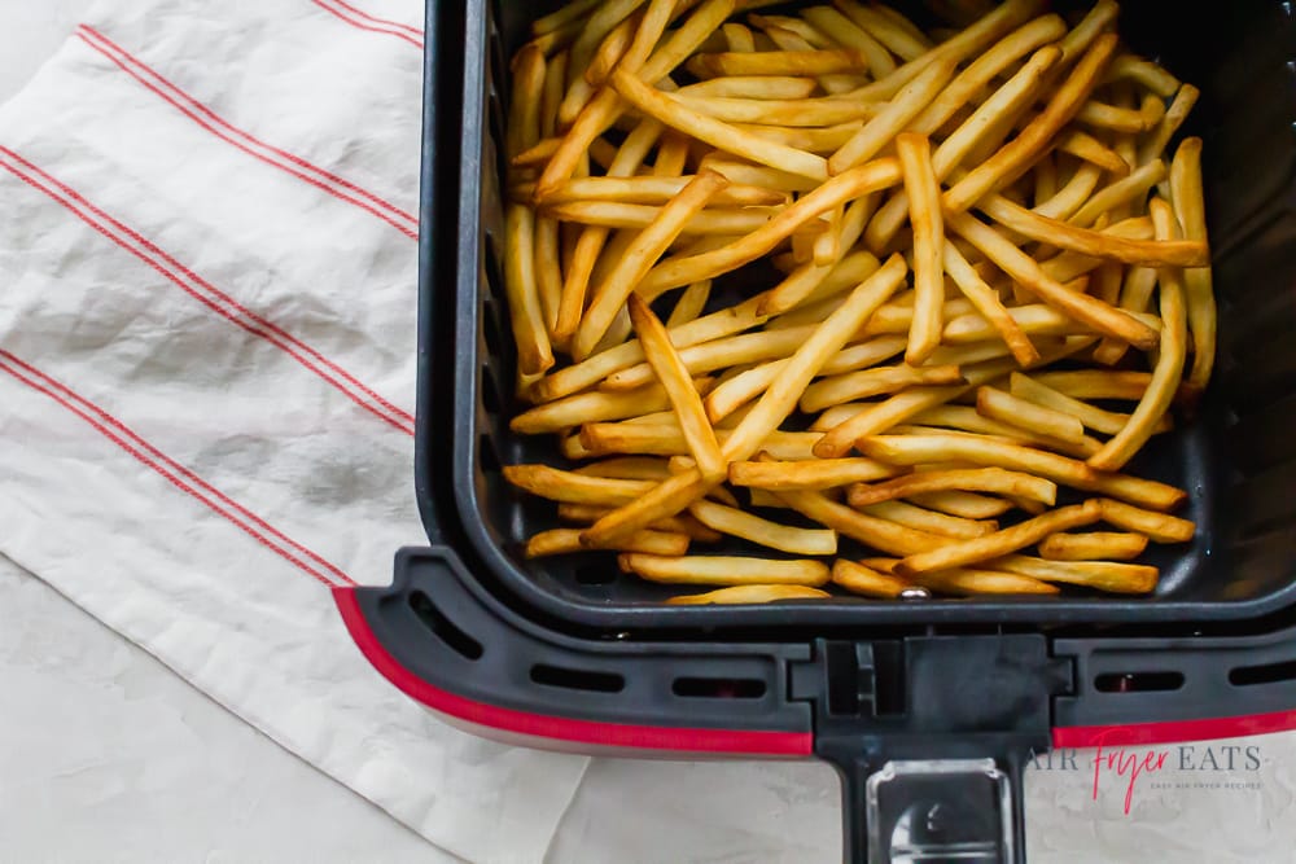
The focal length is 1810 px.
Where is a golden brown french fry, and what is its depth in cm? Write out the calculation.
Pixel: (1164, 362)
Endpoints: (1120, 468), (1169, 206)
Apparent span = sqrt((1169 - 1120)^2 + (468 - 206)^2) = 267 px
Actual span: about 6.8 cm
Distance from the camera = focal length * actual span / apparent span = 1810 * 6.8 / 267 = 46.1 cm
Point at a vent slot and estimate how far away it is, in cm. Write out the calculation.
Pixel: (577, 679)
Endpoints: (532, 672), (625, 685)
Apparent span = sqrt((625 - 532)^2 + (685 - 672)^2) = 94 px
Actual span: about 2.1 cm
Distance from the camera = focal length * actual span / apparent span = 1810 * 2.1 / 94 = 40.4 cm
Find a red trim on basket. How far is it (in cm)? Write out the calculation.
Pixel: (563, 724)
Endpoints: (353, 639), (808, 755)
Apparent span = sqrt((808 - 353)^2 + (755 - 639)^2) = 470 px
Actual span: about 10.3 cm
Distance from the camera = focal length * actual span / apparent span = 1810 * 10.3 / 470 = 39.7 cm
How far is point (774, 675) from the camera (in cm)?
40.2
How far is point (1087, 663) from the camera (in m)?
0.404
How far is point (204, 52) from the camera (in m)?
0.565
